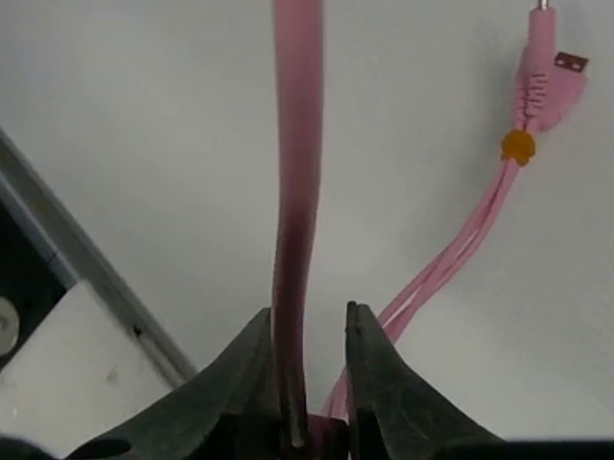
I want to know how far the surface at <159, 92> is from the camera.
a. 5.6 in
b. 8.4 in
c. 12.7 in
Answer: c
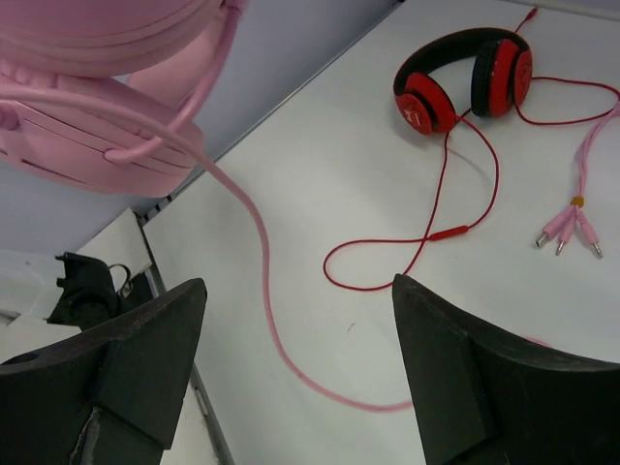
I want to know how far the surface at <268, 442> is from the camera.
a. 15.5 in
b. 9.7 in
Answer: a
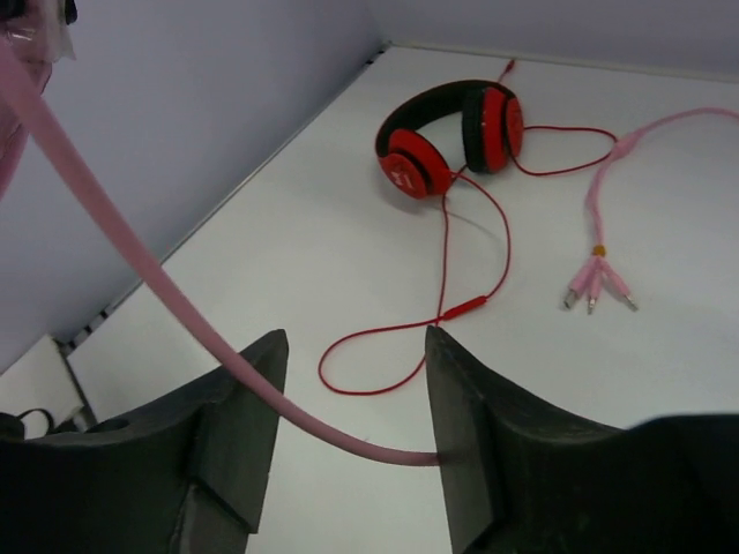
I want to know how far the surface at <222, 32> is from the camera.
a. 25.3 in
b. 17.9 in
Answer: a
